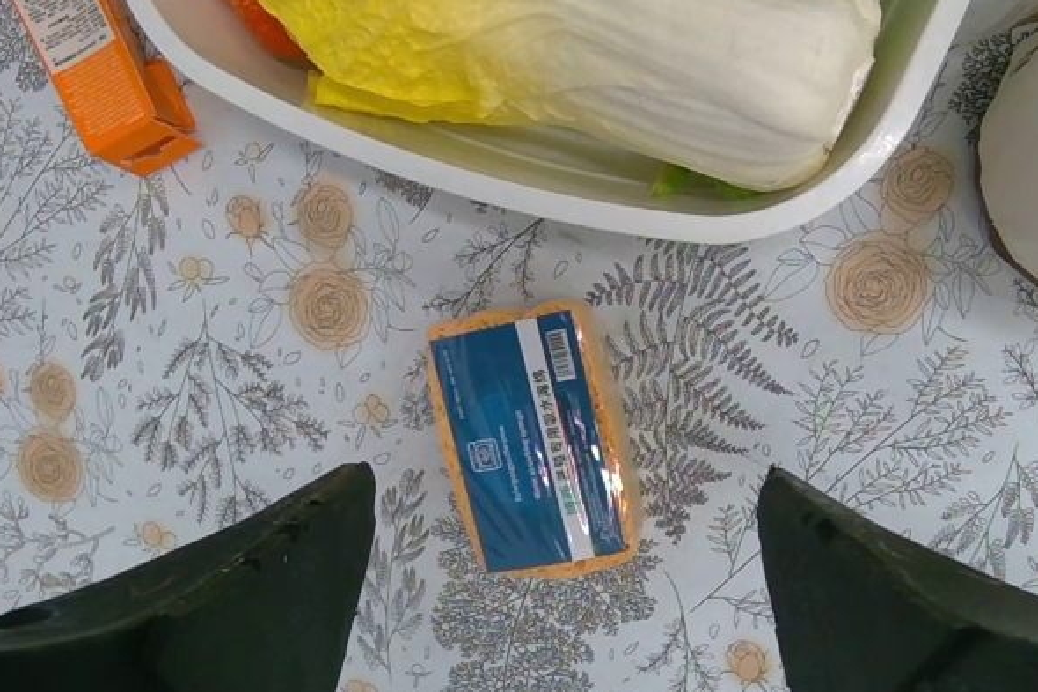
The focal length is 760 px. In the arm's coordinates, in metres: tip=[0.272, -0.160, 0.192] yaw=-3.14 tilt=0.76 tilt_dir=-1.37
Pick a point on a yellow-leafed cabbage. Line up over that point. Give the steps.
Yellow-leafed cabbage: pixel (685, 55)
Where the gripper would land: (644, 376)
Error right in the image ≈ 0.018 m
Error up in the image ≈ 0.102 m
Image right, in the arm's axes = (cos(yaw), sin(yaw)) = (cos(-3.14), sin(-3.14)) = (-1.000, -0.002)
Image up, in the arm's axes = (-sin(yaw), cos(yaw)) = (0.002, -1.000)
Move = error right × image right + error up × image up = 0.018 × (-1.000, -0.002) + 0.102 × (0.002, -1.000) = (-0.018, -0.102) m
New position = tip + move = (0.272, -0.160) + (-0.018, -0.102) = (0.254, -0.262) m
Distance to move = √((-0.018)² + (-0.102)²) = 0.104 m
Lined up before the move (within 0.02 m)? 0.104 ≥ 0.02, so no
